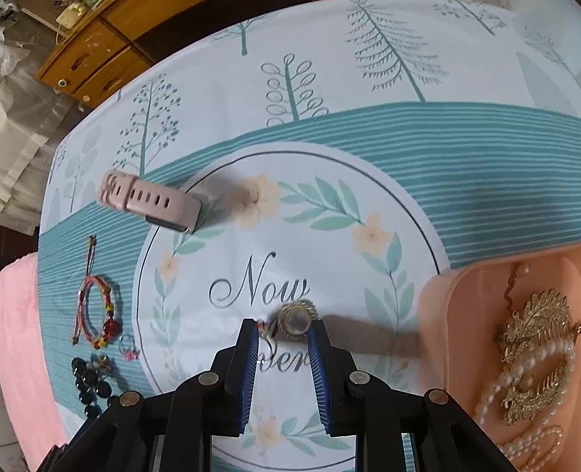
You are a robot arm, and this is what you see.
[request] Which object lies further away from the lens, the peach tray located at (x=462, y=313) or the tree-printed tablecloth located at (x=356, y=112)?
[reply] The tree-printed tablecloth lies farther out.
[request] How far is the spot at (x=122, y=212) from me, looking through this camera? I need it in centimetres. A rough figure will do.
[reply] It's 18 centimetres away.
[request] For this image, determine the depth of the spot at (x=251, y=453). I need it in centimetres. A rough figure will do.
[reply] That's 12 centimetres.
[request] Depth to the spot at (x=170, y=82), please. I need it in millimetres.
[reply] Close to 200 millimetres.
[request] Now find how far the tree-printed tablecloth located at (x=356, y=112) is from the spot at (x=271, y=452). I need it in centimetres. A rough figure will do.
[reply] 21 centimetres or so.
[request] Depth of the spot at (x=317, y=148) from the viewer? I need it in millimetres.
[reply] Depth: 144 millimetres.
